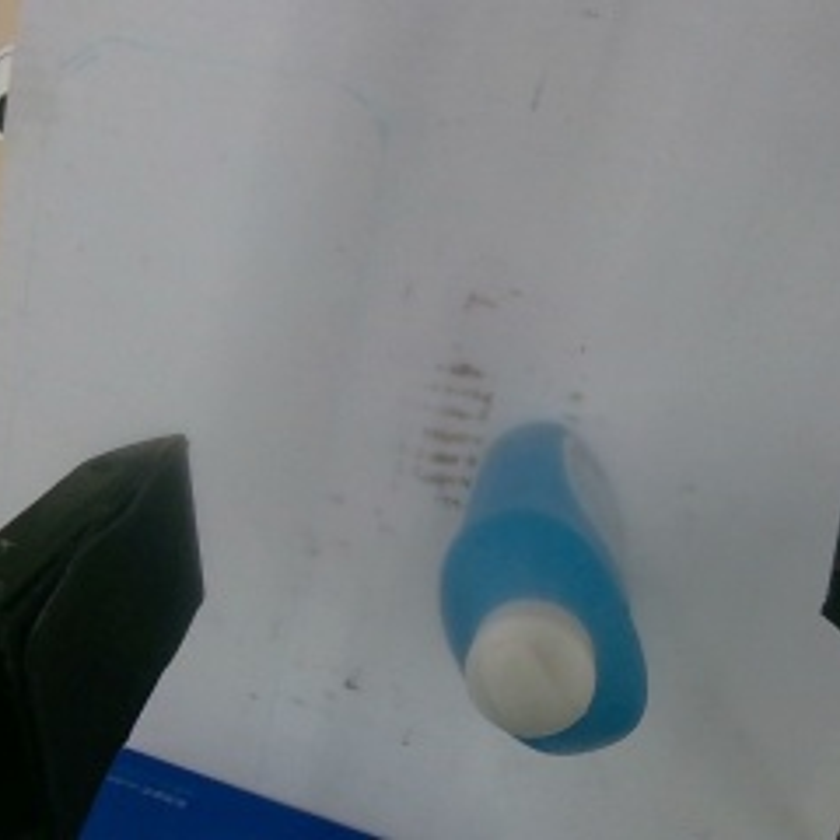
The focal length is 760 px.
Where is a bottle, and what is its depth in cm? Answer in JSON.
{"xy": [547, 603], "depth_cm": 19.4}
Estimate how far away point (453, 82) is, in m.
0.348
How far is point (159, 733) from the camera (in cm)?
43.3
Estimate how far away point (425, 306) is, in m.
0.368
